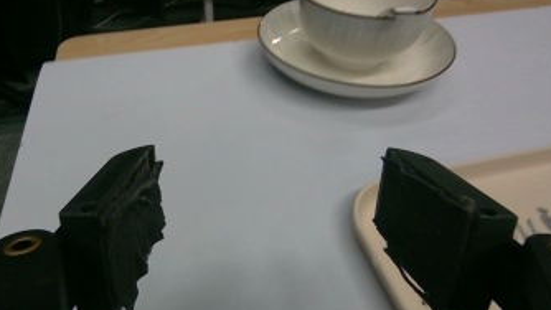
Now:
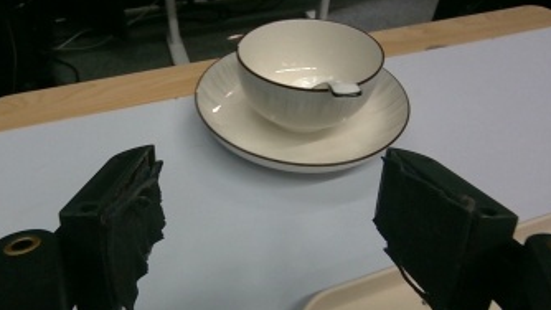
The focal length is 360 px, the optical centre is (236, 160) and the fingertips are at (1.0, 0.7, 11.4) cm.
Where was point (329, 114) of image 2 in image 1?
[384, 43]
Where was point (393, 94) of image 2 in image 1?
[439, 42]
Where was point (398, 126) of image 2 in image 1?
[445, 64]
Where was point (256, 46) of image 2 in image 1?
out of view
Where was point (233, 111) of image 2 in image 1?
[290, 49]
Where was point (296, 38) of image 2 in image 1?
out of view
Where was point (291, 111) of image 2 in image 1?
[349, 39]
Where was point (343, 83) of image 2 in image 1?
[403, 7]
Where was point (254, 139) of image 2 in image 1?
[311, 72]
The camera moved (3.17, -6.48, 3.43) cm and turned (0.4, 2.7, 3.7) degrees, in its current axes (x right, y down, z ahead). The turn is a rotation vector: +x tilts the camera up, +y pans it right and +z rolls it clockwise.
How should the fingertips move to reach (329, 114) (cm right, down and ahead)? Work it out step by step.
Match in image 1: (384, 43)
Lens distortion: small
Corrected for the turn = (384, 43) rotated by (-0.4, -2.7, -3.7) degrees = (357, 39)
Disparity in y = 39 - 114 = -75 px
Pixels from centre = 39 - 160 = -121 px
Depth = (focal length * move down - pixels from centre * move ahead) / disparity = (360 * (-6.48) - (-121) * 3.43) / (-75) = (-2332.8 - (-415.03)) / (-75) = -1917.77 / (-75) = 25.6 cm
Right of the camera = (x - centre x) * depth / focal length = (329 - 236) * 25.6 / 360 = 6.6 cm
Down from the camera = (y - centre y) * depth / focal length = (114 - 160) * 25.6 / 360 = -3.3 cm
Offset = (right, down, depth) - fingertips = (6.6, -3.3, 25.6) - (1.0, 0.7, 11.4) = (5.6, -4.0, 14.2) cm
Between the fingers? no
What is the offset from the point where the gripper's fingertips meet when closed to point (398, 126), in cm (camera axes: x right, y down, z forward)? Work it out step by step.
Match in image 1: (445, 64)
Lens distortion: small
Corrected for the turn = (445, 64) rotated by (-0.4, -2.7, -3.7) degrees = (416, 57)
Disparity in y = 57 - 126 = -69 px
Pixels from centre = 57 - 160 = -103 px
Depth = (focal length * move down - pixels from centre * move ahead) / disparity = (360 * (-6.48) - (-103) * 3.43) / (-69) = (-2332.8 - (-353.29)) / (-69) = -1979.51 / (-69) = 28.7 cm
Right of the camera = (x - centre x) * depth / focal length = (398 - 236) * 28.7 / 360 = 12.9 cm
Down from the camera = (y - centre y) * depth / focal length = (126 - 160) * 28.7 / 360 = -2.7 cm
Offset = (right, down, depth) - fingertips = (12.9, -2.7, 28.7) - (1.0, 0.7, 11.4) = (11.9, -3.4, 17.3) cm
Between the fingers? no
